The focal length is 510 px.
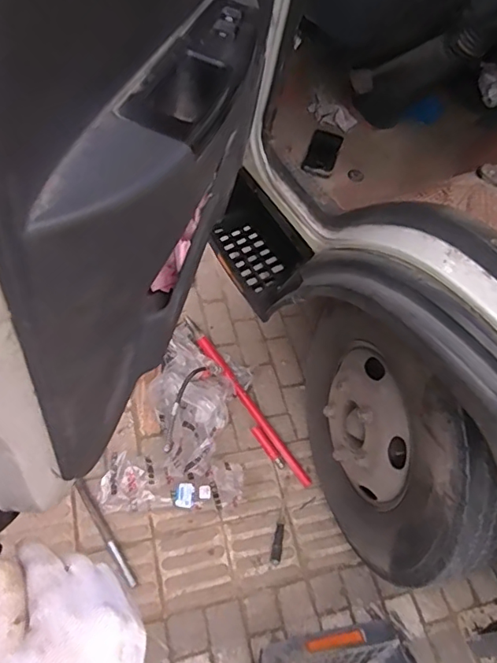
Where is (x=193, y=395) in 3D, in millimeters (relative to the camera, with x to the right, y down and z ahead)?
(-178, 207, 1664)

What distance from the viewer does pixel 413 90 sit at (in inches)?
49.52

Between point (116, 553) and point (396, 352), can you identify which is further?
point (116, 553)

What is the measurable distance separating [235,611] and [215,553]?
15.3 cm

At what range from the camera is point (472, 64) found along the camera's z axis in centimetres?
153.1

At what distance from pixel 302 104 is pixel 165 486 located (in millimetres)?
1127

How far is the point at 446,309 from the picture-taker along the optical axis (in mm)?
909

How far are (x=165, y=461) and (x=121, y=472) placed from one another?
129 millimetres

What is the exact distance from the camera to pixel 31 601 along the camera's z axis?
1.154 ft

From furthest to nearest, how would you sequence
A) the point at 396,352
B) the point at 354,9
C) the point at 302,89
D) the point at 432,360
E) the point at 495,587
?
the point at 495,587, the point at 302,89, the point at 396,352, the point at 354,9, the point at 432,360

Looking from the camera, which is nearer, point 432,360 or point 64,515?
point 432,360

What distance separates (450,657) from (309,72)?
1649mm

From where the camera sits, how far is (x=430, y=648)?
1.43 metres

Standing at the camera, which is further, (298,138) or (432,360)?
(298,138)

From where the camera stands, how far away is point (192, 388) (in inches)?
65.73

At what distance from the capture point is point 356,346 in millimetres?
1376

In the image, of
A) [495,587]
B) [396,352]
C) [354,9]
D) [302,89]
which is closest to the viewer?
[354,9]

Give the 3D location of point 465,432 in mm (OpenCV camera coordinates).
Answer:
(413, 193, 980)

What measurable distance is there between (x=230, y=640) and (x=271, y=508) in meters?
0.36

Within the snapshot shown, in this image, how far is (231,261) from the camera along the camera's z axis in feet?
4.95

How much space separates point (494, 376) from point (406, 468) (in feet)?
1.27

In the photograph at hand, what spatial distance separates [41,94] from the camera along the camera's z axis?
0.20 meters

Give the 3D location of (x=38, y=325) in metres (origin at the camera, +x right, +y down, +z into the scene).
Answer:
(-0.103, -0.003, 0.253)
